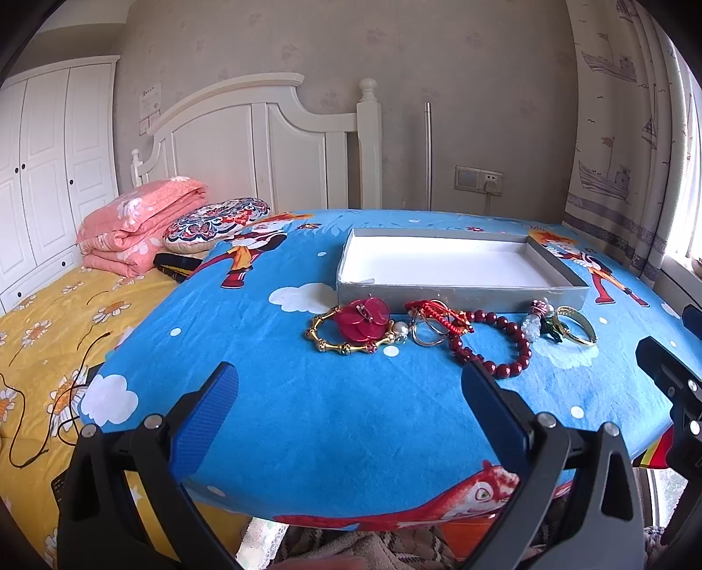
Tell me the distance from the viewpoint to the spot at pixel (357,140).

84.2 cm.

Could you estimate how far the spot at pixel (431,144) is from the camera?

74.5 cm.

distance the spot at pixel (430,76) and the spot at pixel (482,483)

105.0 cm.

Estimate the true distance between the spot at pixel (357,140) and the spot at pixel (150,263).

87.5 cm.

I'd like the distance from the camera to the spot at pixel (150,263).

80.0 cm.

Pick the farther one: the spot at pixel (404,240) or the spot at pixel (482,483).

The spot at pixel (404,240).

